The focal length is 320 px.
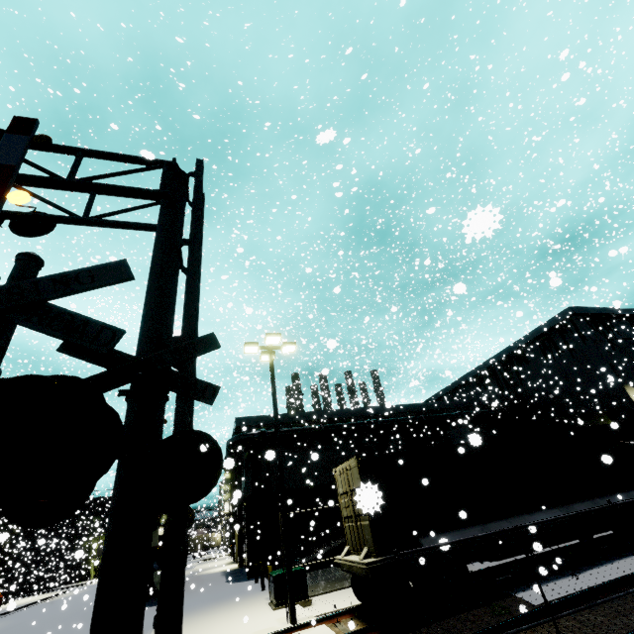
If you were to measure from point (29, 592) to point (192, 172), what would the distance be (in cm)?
7445

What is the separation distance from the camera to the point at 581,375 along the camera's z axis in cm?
2980

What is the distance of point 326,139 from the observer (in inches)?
92.5

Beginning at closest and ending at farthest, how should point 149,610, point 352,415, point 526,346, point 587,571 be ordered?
point 587,571 → point 149,610 → point 352,415 → point 526,346

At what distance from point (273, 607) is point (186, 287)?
45.1 ft

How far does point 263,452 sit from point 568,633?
22.6 metres

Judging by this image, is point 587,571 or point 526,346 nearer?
point 587,571

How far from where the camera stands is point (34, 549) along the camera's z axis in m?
51.4

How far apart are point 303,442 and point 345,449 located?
380cm

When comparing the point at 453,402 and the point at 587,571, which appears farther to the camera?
the point at 453,402

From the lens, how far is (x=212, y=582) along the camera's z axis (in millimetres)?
22438

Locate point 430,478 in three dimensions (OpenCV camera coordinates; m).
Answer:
(3.70, 5.28, 10.34)

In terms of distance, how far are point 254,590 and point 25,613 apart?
26.3 m

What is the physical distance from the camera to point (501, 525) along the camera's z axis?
994cm

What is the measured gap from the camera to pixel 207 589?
777 inches

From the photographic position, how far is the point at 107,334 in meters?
2.69

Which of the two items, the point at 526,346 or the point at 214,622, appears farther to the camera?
the point at 526,346

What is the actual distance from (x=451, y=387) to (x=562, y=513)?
3585 centimetres

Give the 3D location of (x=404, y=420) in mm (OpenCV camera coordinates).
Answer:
(8076, 9537, 29203)

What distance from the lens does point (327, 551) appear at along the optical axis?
20.5m

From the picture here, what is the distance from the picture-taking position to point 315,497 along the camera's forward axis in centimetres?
2523

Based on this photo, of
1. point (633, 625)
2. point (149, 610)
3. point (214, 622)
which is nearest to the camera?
point (633, 625)

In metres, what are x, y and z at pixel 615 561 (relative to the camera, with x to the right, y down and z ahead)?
(9.52, 7.79, 10.11)
